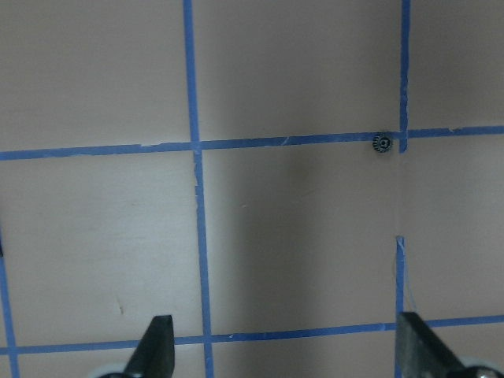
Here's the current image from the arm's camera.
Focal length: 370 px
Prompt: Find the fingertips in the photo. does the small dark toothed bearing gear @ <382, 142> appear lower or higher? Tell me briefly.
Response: The small dark toothed bearing gear @ <382, 142> is higher in the photo.

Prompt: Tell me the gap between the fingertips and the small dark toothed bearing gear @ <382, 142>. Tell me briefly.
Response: The small dark toothed bearing gear @ <382, 142> is located 32.0 centimeters from the end effector's fingertips.

